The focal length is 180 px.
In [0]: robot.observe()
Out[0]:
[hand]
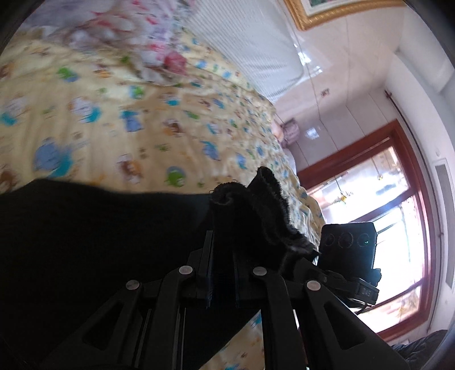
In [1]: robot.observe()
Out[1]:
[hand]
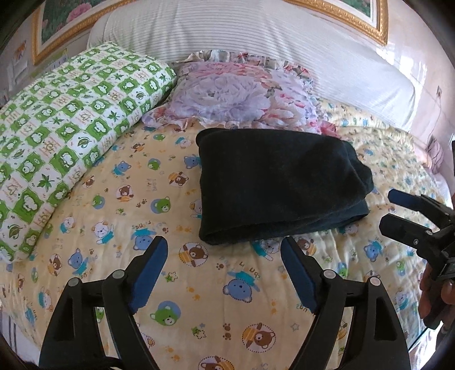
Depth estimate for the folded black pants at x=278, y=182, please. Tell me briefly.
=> Close to 17.5 cm.
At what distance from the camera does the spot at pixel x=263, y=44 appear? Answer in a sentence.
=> It's roughly 37.3 cm from the lens.
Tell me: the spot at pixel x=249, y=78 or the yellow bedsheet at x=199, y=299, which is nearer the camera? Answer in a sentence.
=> That's the yellow bedsheet at x=199, y=299.
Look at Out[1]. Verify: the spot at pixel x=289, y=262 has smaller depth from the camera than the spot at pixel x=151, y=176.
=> yes
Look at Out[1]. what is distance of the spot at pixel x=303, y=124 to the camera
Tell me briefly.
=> Close to 35.7 cm.
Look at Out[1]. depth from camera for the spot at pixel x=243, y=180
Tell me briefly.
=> Roughly 17.6 cm.
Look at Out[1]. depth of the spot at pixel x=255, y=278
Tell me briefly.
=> Around 16.3 cm.
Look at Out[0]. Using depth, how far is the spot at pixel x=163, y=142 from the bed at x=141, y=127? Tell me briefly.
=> ~3.2 cm
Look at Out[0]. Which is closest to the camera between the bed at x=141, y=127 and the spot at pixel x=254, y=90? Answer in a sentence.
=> Pretty sure it's the bed at x=141, y=127.
